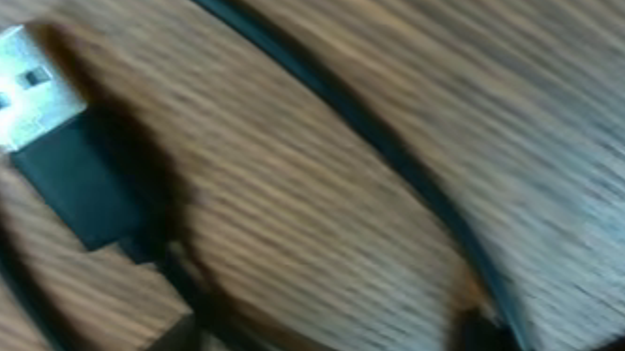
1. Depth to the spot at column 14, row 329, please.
about 10.1 centimetres
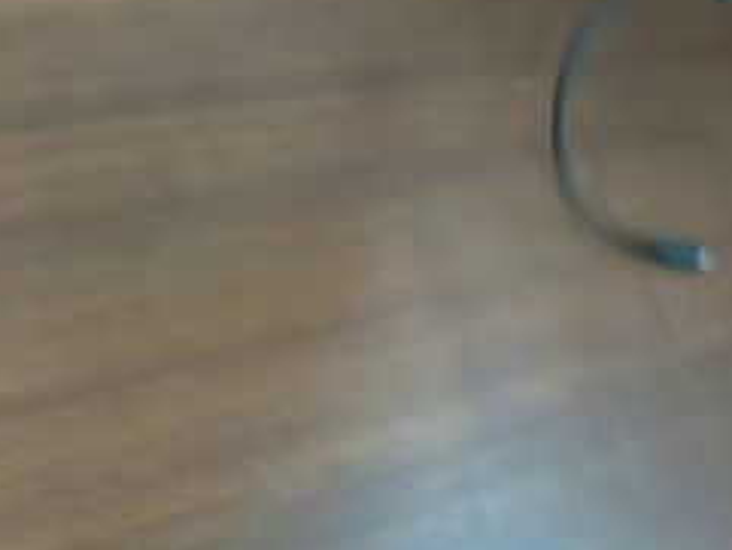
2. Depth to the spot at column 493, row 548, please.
about 36.2 centimetres
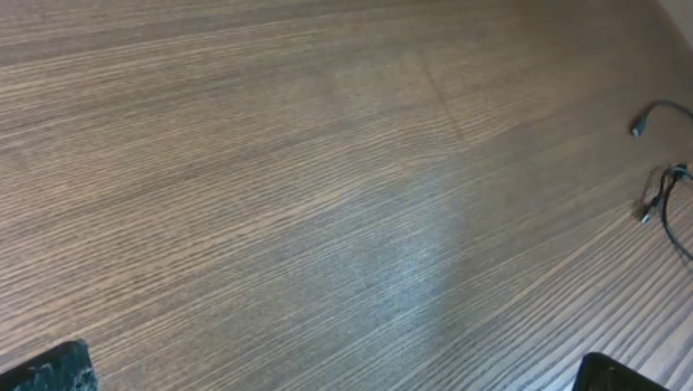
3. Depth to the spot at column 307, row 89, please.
about 37.5 centimetres
